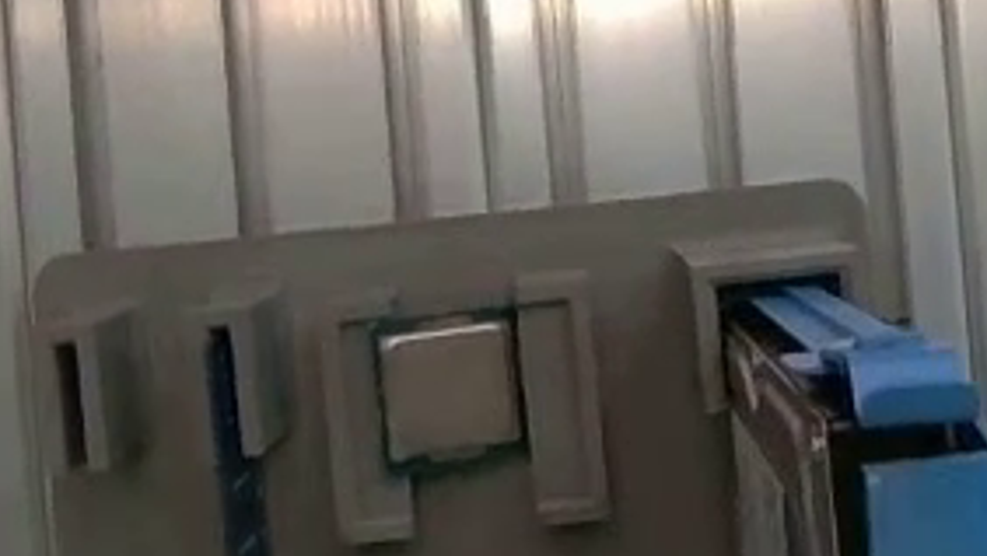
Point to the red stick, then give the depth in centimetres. I don't see a red stick.
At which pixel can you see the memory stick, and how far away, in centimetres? column 246, row 470, 32.8 centimeters
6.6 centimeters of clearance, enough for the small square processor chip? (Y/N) Y
